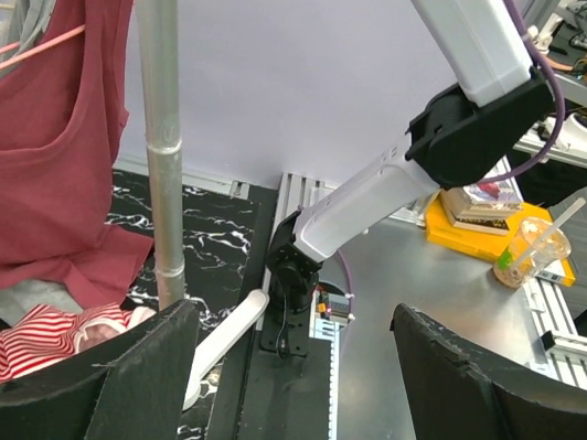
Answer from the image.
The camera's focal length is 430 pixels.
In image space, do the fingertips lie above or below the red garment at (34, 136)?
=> Below.
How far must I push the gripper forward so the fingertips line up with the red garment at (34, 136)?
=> Approx. 10.7 inches.
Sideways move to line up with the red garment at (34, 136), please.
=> Left 10.2 inches.
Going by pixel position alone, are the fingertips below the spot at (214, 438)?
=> No.
